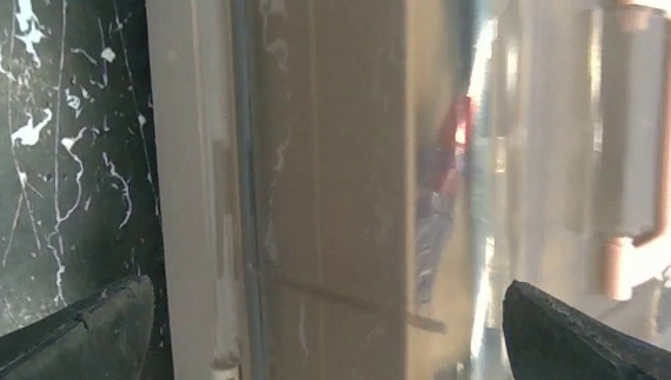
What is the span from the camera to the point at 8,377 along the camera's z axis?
0.271 ft

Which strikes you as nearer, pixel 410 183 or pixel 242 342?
pixel 410 183

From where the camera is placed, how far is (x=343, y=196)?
185mm

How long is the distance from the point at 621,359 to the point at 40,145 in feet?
0.904

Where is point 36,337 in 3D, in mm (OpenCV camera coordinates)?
(-51, 25, 100)

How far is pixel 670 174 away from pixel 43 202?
0.283 metres

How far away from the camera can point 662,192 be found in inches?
9.44

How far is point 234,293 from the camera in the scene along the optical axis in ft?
0.739

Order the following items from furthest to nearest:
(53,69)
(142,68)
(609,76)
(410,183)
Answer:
(142,68) → (53,69) → (609,76) → (410,183)

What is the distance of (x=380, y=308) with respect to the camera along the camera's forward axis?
18.1 centimetres

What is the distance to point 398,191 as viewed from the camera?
0.171 meters

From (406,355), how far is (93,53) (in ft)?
0.728

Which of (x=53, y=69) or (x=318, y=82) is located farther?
(x=53, y=69)

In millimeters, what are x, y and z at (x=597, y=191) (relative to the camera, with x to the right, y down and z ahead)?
(96, 1, 219)

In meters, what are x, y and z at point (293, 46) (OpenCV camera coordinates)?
(-0.013, -0.046, 0.194)

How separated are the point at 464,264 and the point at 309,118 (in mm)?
66

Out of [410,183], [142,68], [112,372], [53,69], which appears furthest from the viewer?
[142,68]

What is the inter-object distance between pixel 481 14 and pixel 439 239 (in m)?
0.062

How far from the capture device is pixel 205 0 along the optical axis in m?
0.217

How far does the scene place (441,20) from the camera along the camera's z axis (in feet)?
0.531

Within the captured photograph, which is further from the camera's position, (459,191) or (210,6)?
(210,6)

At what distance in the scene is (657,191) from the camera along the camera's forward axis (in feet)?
0.783
